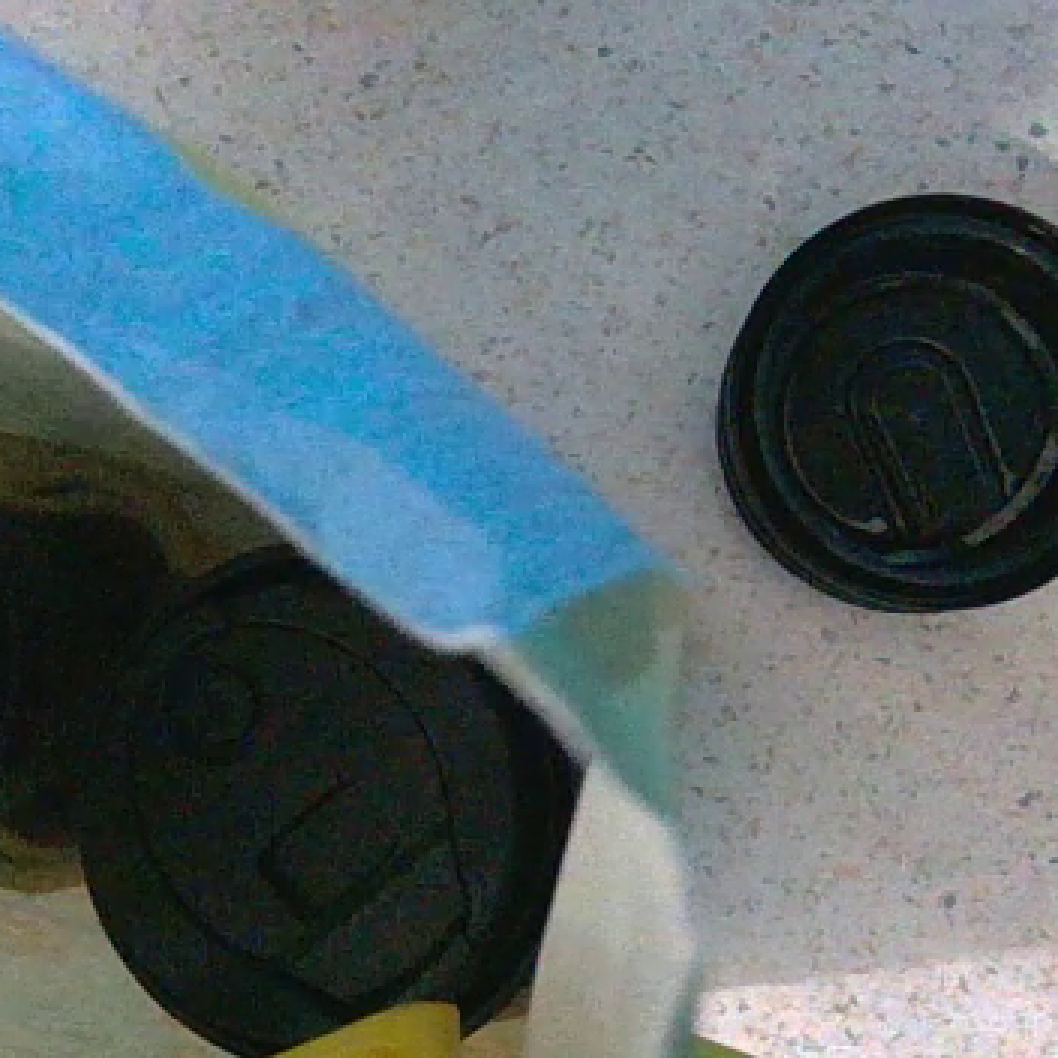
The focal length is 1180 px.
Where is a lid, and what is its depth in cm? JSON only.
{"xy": [936, 410], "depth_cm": 26.9}
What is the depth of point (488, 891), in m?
0.18
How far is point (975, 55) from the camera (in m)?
0.29
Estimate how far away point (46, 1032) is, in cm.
23.0
